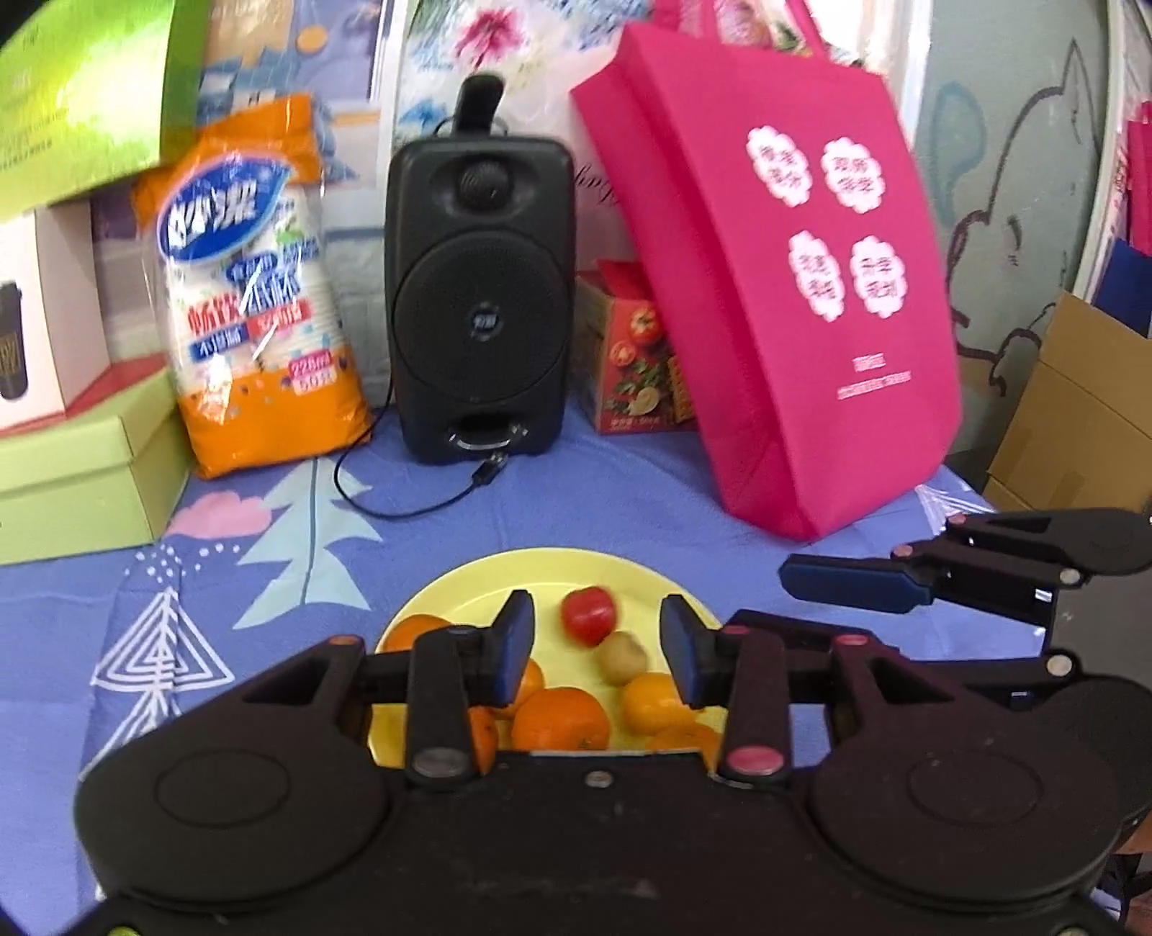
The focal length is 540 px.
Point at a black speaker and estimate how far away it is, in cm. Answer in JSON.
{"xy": [482, 209], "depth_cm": 29.7}
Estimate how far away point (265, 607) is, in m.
0.25
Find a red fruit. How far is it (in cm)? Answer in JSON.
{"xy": [585, 609], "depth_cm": 25.7}
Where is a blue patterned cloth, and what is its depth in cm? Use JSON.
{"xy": [253, 579], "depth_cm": 26.8}
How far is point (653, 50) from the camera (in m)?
0.30
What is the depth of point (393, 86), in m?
0.31
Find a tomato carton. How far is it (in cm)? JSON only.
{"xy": [626, 371], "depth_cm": 40.2}
